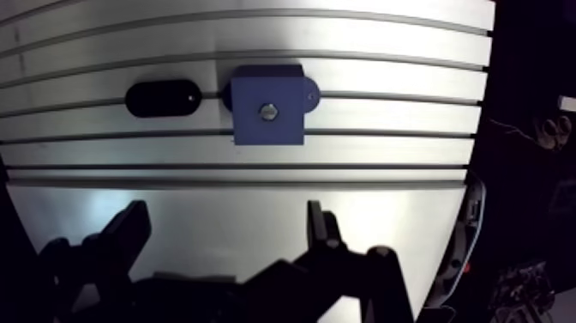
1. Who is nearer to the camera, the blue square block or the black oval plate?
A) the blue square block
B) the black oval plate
A) the blue square block
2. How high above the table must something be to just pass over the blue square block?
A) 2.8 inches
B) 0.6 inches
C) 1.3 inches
A) 2.8 inches
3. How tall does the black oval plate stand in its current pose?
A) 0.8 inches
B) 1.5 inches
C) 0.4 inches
A) 0.8 inches
